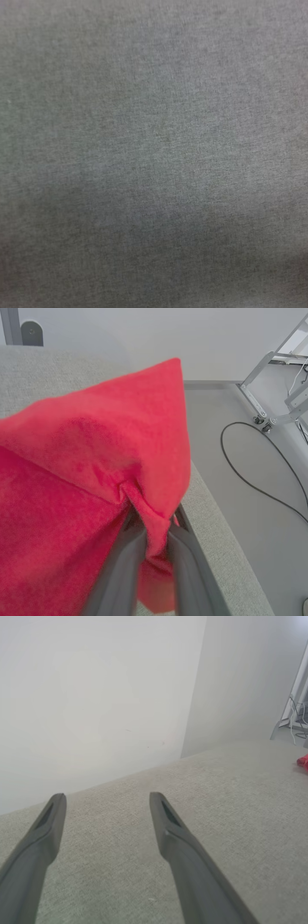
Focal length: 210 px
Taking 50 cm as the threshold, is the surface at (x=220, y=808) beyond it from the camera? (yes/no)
No.
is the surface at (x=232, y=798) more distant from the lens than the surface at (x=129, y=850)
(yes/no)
Yes.
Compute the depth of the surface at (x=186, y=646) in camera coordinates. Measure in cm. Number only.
59.4
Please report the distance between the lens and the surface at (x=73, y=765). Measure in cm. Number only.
47.6
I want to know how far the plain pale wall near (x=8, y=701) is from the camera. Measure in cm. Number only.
32.6
